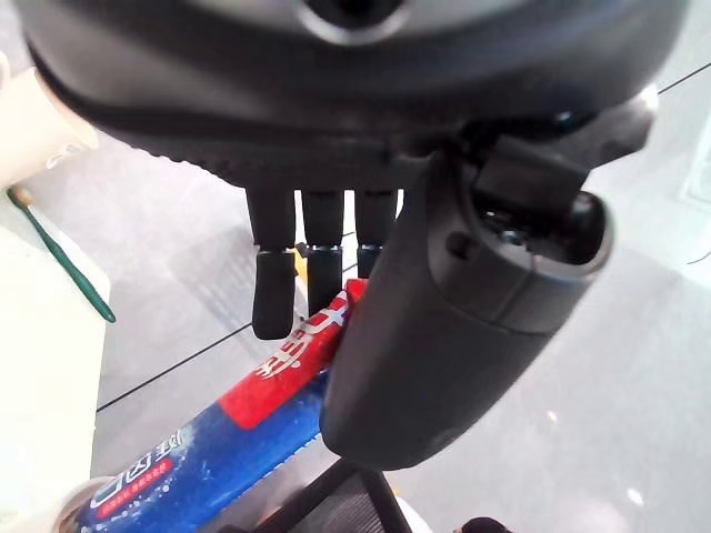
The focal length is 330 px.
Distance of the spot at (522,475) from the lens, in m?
The depth is 0.889 m.
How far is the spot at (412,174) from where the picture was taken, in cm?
It's 8.5 cm away.
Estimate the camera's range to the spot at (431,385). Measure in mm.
The spot at (431,385) sits about 67 mm away.
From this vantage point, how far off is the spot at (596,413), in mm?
Somewhere near 907 mm.
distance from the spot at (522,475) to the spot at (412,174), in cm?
Looks like 106.1 cm.
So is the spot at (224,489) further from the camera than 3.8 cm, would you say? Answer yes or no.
yes
